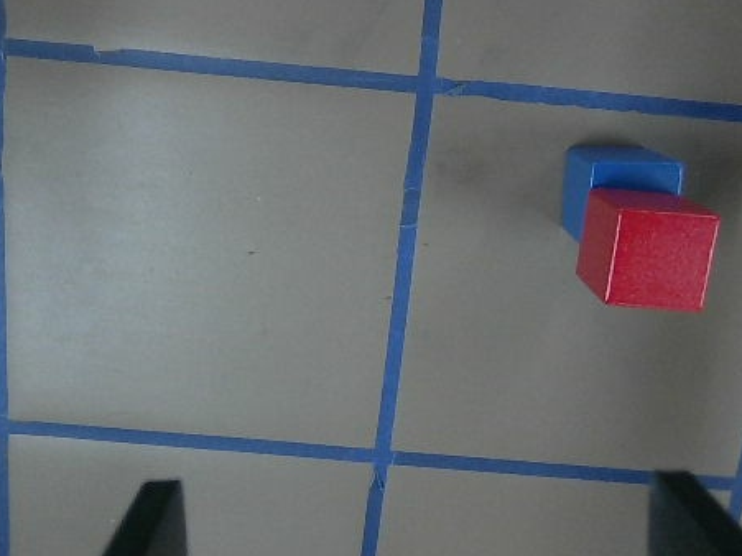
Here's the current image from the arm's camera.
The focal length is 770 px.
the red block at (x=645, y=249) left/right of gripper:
Right.
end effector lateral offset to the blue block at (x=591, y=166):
Right: 111 millimetres.
